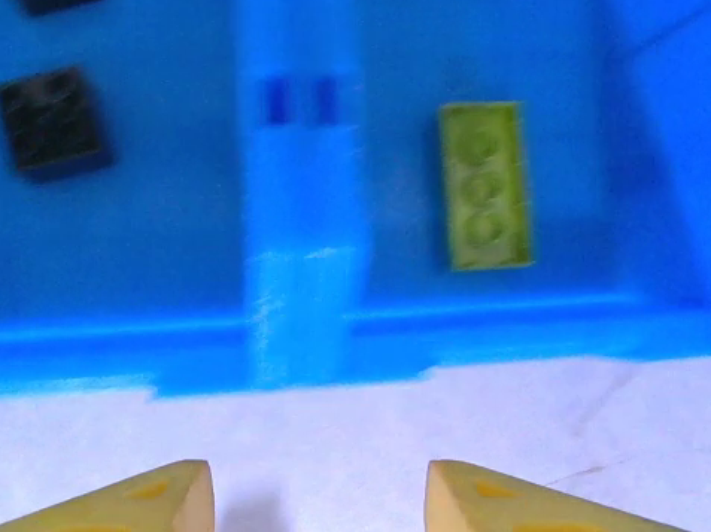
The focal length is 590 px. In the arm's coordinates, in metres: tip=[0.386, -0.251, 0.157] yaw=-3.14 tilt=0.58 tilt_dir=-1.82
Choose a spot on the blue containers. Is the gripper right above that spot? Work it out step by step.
Blue containers: at (294, 331)
Where the gripper would land: (259, 400)
Error right in the picture ≈ 0.002 m
Error up in the picture ≈ 0.026 m
Picture right, in the arm's axes = (cos(yaw), sin(yaw)) = (cos(-3.14), sin(-3.14)) = (-1.000, -0.002)
Picture up, in the arm's axes = (-sin(yaw), cos(yaw)) = (0.002, -1.000)
Move = error right · picture right + error up · picture up = 0.002 · (-1.000, -0.002) + 0.026 · (0.002, -1.000) = (-0.002, -0.026) m
Target = tip + move = (0.386, -0.251) + (-0.002, -0.026) = (0.384, -0.277) m
Distance to move = √((-0.002)² + (-0.026)²) = 0.026 m
Lined up (within 0.02 m)? 0.026 ≥ 0.02, so no
